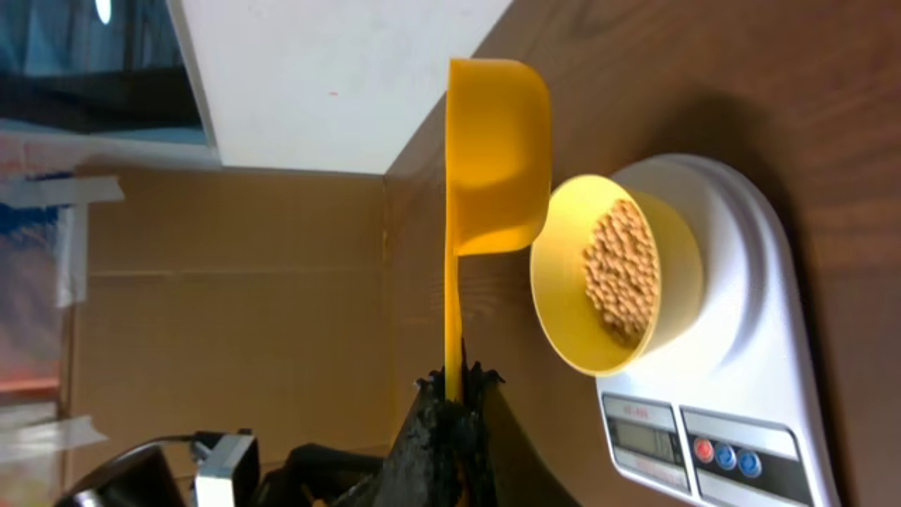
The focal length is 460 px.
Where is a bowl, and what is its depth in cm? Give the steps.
Position in the image: (583, 199)
Endpoints: (532, 251), (697, 313)
Apparent size = sqrt((697 - 532)^2 + (313 - 251)^2) = 176 px
True size: about 11.5 cm
Depth = focal length * true size / apparent size = 460 * 11.5 / 176 = 30.1 cm
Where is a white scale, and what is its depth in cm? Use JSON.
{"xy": [711, 406], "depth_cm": 26.4}
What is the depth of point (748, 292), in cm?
23.1
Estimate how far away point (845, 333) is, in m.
0.221
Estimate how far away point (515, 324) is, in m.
0.515
